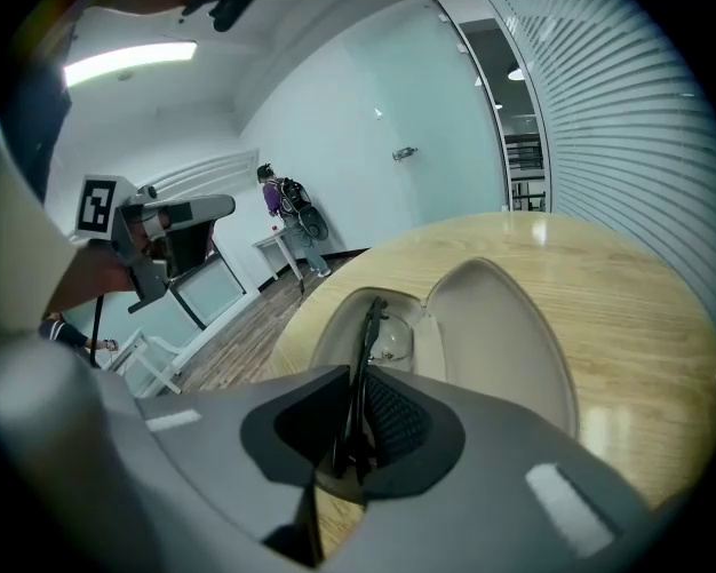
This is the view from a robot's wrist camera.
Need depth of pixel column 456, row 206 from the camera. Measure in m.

approx. 1.334 m

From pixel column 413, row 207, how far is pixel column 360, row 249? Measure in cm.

approx. 88.6 cm

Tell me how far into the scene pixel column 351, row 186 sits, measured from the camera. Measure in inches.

approx. 67.4 in

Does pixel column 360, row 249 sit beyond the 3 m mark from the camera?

no

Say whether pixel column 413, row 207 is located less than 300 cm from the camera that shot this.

yes

